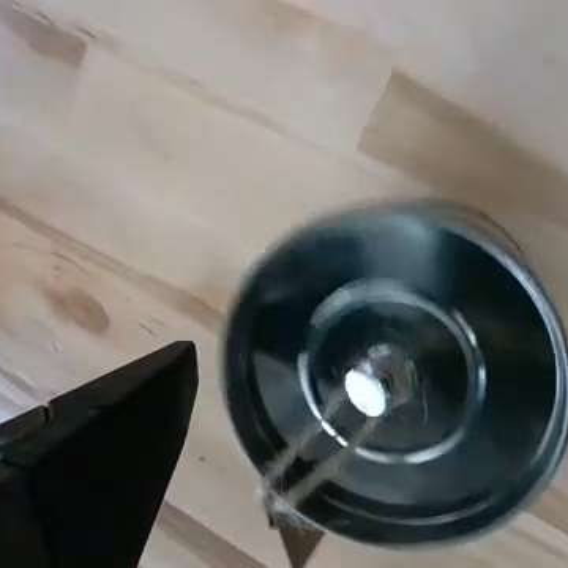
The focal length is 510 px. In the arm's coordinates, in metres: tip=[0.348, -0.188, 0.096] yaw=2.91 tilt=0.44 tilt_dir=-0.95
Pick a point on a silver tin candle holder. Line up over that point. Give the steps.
Silver tin candle holder: at (398, 379)
Where the gripper would land: (408, 363)
Error right in the image ≈ -0.003 m
Error up in the image ≈ -0.005 m
Image right, in the arm's axes = (cos(yaw), sin(yaw)) = (cos(2.91), sin(2.91)) = (-0.973, 0.230)
Image up, in the arm's axes = (-sin(yaw), cos(yaw)) = (-0.230, -0.973)
Move = error right · image right + error up · image up = -0.003 · (-0.973, 0.230) + (-0.005) · (-0.230, -0.973) = (0.004, 0.004) m
Target = tip + move = (0.348, -0.188) + (0.004, 0.004) = (0.352, -0.184) m
Length of the move = √(0.004² + 0.004²) = 0.006 m
Lined up before the move (within 0.02 m)? 0.006 < 0.02, so yes
